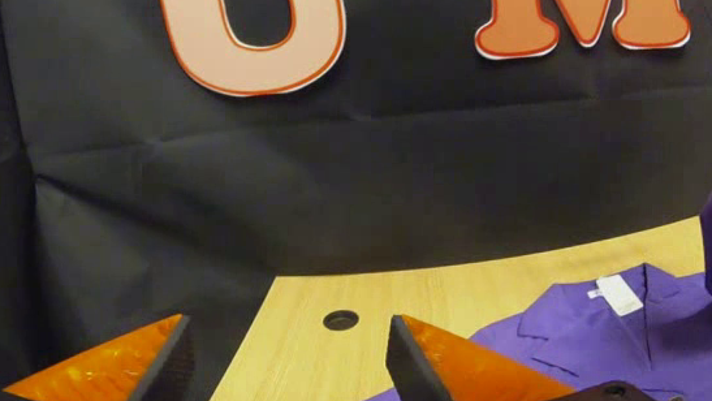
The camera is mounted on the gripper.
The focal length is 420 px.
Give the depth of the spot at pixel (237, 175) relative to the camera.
0.680 meters

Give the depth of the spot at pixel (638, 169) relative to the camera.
0.627 meters

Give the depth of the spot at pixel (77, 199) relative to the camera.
0.705 meters

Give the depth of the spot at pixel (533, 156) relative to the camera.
0.625 meters

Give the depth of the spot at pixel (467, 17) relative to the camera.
0.514 meters

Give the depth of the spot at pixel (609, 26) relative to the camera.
0.492 meters

